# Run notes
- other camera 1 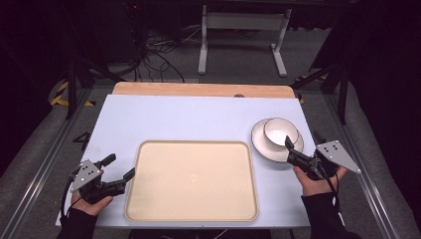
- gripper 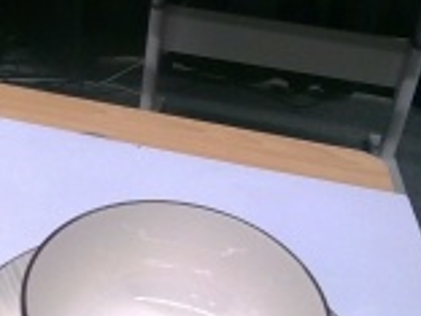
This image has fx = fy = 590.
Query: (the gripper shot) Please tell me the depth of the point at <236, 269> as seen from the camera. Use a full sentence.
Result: Relative to the camera, the point at <236, 269> sits at a depth of 259 mm.
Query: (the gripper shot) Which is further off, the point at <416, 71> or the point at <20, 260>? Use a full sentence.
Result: Of the two, the point at <416, 71> and the point at <20, 260>, the farther is the point at <416, 71>.
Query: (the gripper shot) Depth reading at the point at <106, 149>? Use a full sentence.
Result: From the lens, the point at <106, 149> is about 439 mm away.
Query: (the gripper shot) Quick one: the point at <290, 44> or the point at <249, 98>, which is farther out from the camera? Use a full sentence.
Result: Measured from the camera, the farther of the point at <249, 98> and the point at <290, 44> is the point at <249, 98>.
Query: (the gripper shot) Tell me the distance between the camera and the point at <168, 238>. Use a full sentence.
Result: The image puts the point at <168, 238> at a depth of 268 mm.
